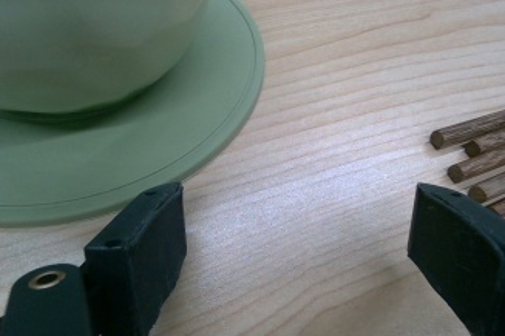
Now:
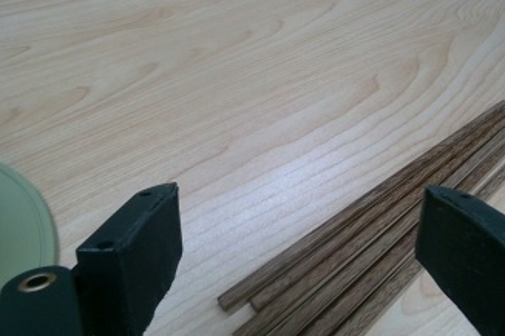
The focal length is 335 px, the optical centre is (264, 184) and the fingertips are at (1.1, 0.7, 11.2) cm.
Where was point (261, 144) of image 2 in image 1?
[467, 19]
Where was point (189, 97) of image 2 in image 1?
out of view
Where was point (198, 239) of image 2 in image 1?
[405, 83]
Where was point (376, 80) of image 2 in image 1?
out of view
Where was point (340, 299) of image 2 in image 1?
out of view
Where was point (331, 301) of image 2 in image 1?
out of view
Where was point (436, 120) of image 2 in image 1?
out of view
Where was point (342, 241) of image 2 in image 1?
out of view
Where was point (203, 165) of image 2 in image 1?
[404, 25]
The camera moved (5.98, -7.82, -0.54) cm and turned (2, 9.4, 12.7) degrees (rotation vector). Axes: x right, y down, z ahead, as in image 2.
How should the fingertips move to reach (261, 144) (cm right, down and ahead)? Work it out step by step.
Match in image 1: (467, 19)
Lens distortion: small
With the camera's turn undone = (467, 19) rotated by (-2, -9.4, -12.7) degrees = (361, 13)
Disparity in y = 13 - 144 = -131 px
Pixels from centre = 13 - 184 = -171 px
Depth = (focal length × move down - pixels from centre × move ahead) / disparity = (335 × (-7.82) - (-171) × (-0.54)) / (-131) = (-2619.7 - 92.34) / (-131) = -2712.04 / (-131) = 20.7 cm
Right of the camera = (x - centre x) × depth / focal length = (261 - 264) × 20.7 / 335 = -0.2 cm
Down from the camera = (y - centre y) × depth / focal length = (144 - 184) × 20.7 / 335 = -2.5 cm
Offset = (right, down, depth) - fingertips = (-0.2, -2.5, 20.7) - (1.1, 0.7, 11.2) = (-1.3, -3.2, 9.5) cm
Between the fingers? no
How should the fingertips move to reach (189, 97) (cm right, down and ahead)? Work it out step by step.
Match in image 1: out of view, so can't triangulate
Estimated depth ≈ 22.3 cm
Right of the camera = (x - centre x) × depth / focal length = (189 - 264) × 22.3 / 335 = -5.0 cm
Down from the camera = (y - centre y) × depth / focal length = (97 - 184) × 22.3 / 335 = -5.8 cm
Offset = (right, down, depth) - fingertips = (-5.0, -5.8, 22.3) - (1.1, 0.7, 11.2) = (-6.1, -6.5, 11.1) cm
Between the fingers? no
